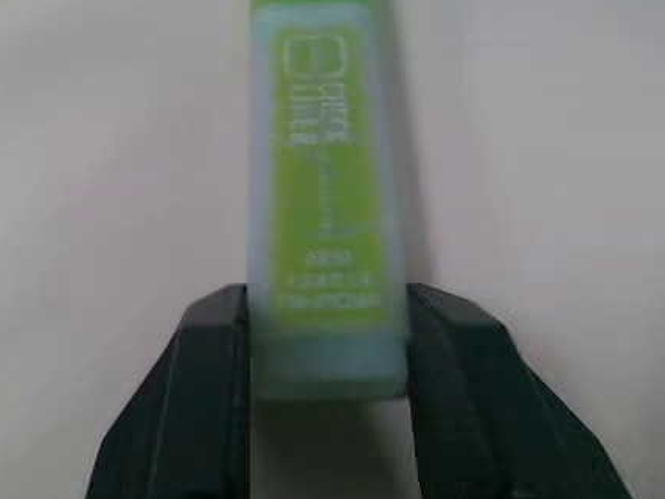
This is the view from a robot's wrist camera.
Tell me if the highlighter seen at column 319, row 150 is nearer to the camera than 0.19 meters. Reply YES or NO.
YES.
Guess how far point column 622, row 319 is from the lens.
0.101 meters.
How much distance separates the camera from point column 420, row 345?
0.083 meters.
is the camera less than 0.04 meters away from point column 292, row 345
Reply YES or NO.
NO.
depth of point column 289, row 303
0.088 meters.
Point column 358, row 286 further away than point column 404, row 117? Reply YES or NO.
NO.
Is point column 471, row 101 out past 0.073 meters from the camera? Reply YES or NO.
YES.
